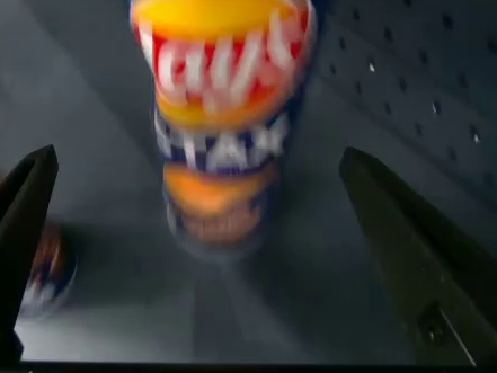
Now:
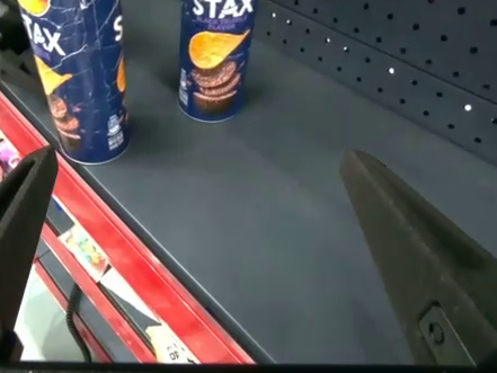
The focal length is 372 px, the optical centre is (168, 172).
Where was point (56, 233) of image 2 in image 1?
hidden
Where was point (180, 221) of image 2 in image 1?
out of view
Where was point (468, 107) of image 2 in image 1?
out of view
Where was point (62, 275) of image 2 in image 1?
hidden
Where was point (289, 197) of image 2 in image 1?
out of view
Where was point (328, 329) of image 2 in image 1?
out of view
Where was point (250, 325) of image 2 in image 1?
out of view
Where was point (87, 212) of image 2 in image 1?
out of view
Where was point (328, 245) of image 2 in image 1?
out of view
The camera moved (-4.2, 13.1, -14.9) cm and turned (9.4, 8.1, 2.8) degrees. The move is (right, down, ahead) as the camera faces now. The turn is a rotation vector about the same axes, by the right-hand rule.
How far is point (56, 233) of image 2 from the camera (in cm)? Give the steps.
In image 1: hidden, so can't triangulate
Estimated depth ≈ 75.7 cm
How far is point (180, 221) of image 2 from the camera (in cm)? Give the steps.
In image 1: out of view, so can't triangulate
Estimated depth ≈ 28.8 cm
